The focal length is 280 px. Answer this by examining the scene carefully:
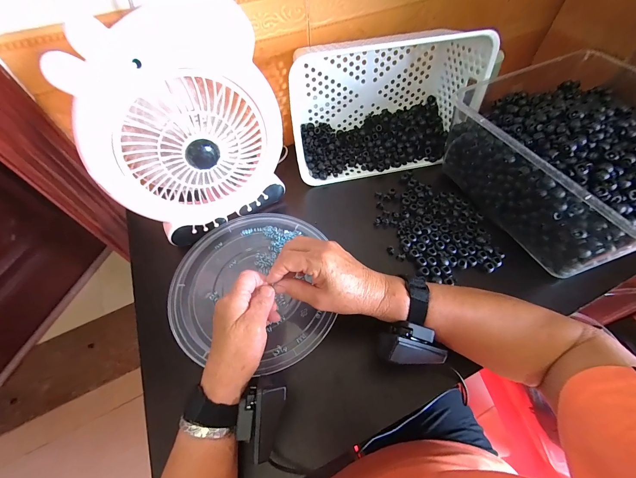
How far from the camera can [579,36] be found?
22.79 inches

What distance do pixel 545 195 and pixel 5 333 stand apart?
65.30 inches

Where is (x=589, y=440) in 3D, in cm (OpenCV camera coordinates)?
(21.0, 15.6, 21.4)

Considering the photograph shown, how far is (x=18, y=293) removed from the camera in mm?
1040

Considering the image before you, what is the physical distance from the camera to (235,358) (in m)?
0.26

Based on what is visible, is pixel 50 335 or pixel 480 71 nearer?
pixel 480 71

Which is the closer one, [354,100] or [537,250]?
[537,250]

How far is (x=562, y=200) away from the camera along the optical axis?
1.098 feet

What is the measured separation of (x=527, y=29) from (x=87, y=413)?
1.64 meters

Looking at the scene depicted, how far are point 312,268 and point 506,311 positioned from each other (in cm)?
21.1

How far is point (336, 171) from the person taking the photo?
513 mm

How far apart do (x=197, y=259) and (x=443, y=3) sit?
2.011 ft

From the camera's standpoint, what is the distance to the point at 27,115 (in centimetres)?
35.5

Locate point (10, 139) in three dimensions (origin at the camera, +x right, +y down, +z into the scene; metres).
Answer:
(-0.402, -0.129, 0.361)

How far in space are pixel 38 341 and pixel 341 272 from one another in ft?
4.68

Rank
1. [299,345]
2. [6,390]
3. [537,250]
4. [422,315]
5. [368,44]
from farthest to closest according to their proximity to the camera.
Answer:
[6,390], [368,44], [537,250], [299,345], [422,315]

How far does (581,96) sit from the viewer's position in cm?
45.0

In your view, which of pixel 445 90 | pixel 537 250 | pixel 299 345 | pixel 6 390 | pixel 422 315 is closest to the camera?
pixel 422 315

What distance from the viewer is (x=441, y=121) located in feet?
1.75

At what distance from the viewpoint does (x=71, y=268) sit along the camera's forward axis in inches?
45.72

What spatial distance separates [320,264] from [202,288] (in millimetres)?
210

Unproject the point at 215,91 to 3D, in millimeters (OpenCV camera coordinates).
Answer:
(-123, -177, 332)

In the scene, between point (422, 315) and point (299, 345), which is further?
point (299, 345)
